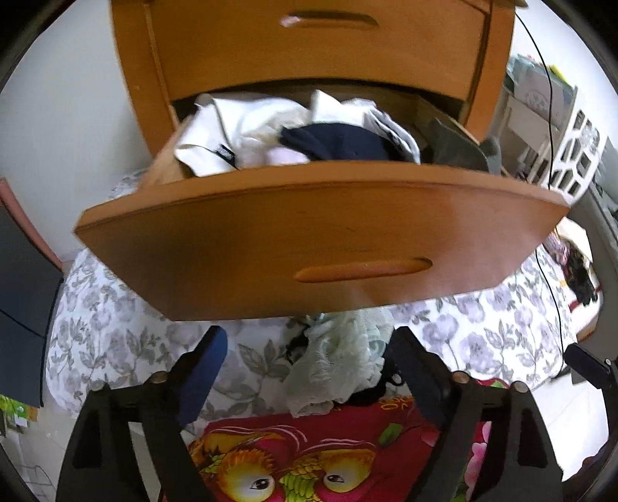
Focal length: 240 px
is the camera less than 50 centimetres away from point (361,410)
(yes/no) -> yes
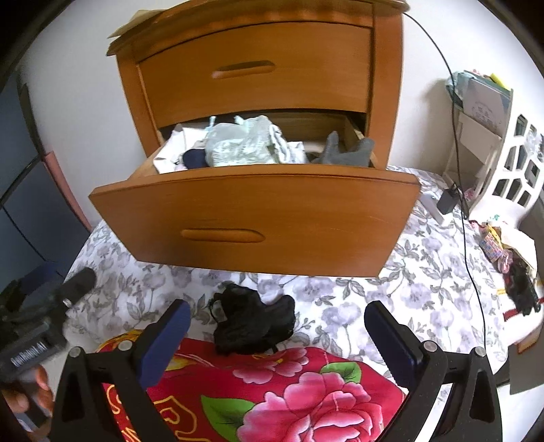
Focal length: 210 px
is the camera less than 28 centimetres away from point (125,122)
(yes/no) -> no
